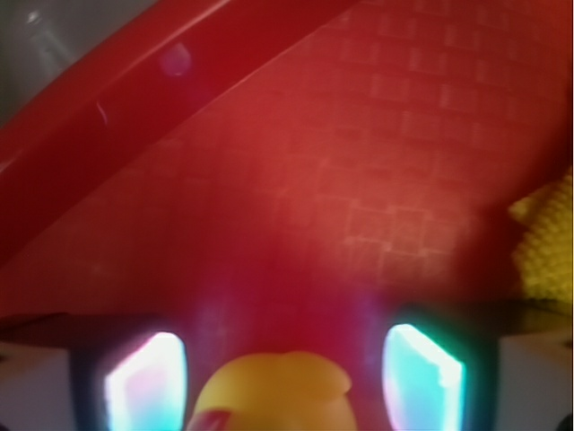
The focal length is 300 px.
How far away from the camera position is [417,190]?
7.8 centimetres

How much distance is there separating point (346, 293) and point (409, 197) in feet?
0.099

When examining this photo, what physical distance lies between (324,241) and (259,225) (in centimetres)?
1.7

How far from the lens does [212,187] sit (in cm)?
7.9

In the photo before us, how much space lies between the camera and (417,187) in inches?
3.06

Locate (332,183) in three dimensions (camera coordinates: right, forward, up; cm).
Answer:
(1.6, 7.8, 1.0)

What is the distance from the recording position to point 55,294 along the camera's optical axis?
77 mm

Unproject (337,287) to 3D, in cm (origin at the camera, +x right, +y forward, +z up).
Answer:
(1.7, 7.6, -1.7)

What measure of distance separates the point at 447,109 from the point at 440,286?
4.8 cm

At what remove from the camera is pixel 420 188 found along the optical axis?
7.8cm

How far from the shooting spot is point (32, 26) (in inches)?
3.46

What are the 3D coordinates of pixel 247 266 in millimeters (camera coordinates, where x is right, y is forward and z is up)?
(-6, 77, -12)

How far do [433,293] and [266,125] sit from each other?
62 millimetres

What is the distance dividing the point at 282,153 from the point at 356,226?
0.027 meters

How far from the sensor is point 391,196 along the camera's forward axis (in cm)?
7.8

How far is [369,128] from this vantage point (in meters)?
0.079

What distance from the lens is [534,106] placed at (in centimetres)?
8.7
